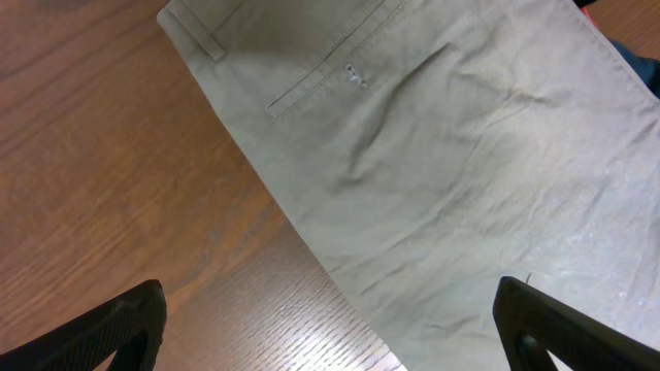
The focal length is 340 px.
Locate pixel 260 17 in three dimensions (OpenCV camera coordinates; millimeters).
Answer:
(-50, -125, 250)

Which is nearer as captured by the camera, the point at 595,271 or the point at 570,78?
the point at 570,78

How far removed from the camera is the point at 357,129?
9.90 inches

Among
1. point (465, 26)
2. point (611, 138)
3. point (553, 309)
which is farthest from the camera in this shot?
point (611, 138)

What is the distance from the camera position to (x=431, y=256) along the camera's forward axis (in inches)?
10.44

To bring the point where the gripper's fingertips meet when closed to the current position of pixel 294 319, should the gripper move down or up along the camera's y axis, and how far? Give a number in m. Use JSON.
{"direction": "down", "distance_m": 0.084}

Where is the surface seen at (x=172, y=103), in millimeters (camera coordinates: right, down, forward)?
(-131, -69, 283)

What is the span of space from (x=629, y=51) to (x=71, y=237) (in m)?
0.516

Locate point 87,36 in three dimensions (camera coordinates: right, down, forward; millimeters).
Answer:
(-201, -124, 278)

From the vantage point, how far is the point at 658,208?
277mm

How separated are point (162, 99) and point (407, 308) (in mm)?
271

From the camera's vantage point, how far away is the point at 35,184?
280mm

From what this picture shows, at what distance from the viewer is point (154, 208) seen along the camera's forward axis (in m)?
0.285

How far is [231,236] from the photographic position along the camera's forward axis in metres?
0.288

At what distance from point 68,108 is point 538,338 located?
1.146 ft

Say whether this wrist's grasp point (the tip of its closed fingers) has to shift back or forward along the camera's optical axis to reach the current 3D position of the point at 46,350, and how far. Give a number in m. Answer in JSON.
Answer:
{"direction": "back", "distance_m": 0.035}

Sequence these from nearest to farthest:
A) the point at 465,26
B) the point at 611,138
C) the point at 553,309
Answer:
the point at 553,309 < the point at 465,26 < the point at 611,138

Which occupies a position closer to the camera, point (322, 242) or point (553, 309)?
point (553, 309)

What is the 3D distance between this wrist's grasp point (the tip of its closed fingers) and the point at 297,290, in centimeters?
20.7

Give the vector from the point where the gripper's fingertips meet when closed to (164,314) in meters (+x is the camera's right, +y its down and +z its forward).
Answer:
(-0.048, 0.004, 0.004)

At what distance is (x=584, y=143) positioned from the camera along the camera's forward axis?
0.858 feet

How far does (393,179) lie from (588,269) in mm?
184

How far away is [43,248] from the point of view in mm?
282

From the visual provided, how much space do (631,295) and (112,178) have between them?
0.452m

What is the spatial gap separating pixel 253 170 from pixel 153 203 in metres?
0.090

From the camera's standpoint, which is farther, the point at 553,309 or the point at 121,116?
the point at 121,116

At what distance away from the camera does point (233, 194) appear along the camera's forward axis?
287mm
